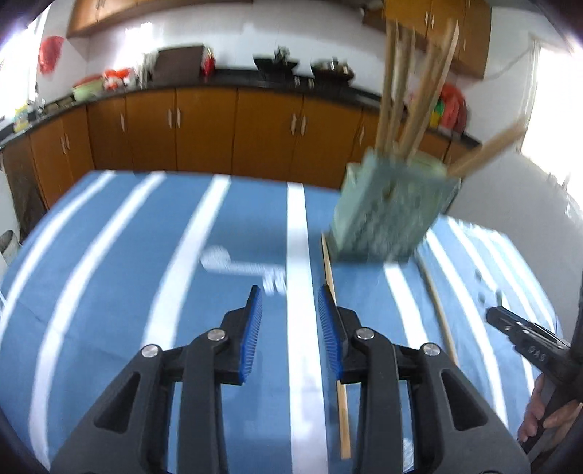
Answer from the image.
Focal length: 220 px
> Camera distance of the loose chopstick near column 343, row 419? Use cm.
13.1 cm, roughly.
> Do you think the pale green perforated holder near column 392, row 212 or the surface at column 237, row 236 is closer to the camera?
The nearer one is the pale green perforated holder near column 392, row 212.
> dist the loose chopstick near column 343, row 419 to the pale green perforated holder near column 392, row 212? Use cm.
Approximately 20.7 cm.
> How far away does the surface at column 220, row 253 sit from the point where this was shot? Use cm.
Roughly 25.0 cm.
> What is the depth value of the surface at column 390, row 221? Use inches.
I'd estimate 9.2 in.
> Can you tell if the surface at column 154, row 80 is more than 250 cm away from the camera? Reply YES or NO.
NO
